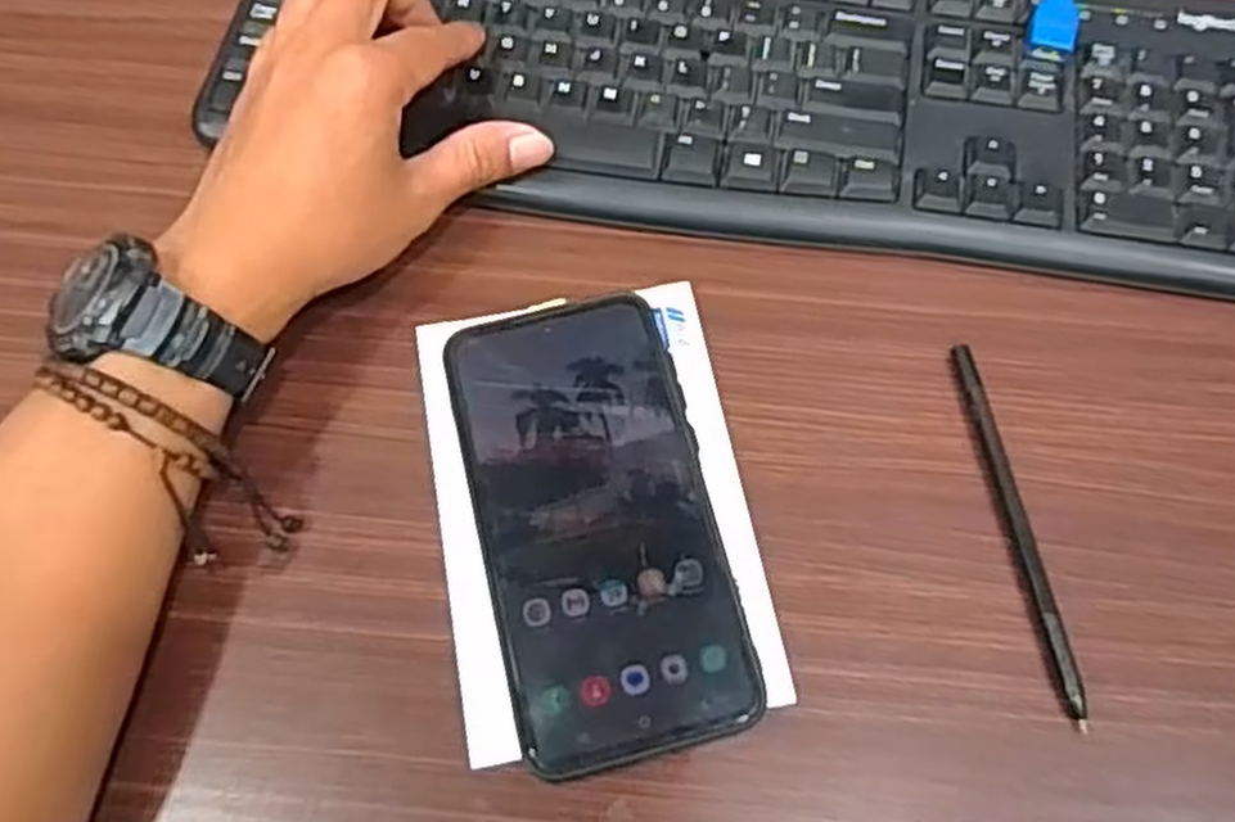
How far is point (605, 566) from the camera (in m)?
0.348
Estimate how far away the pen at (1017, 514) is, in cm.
36.0
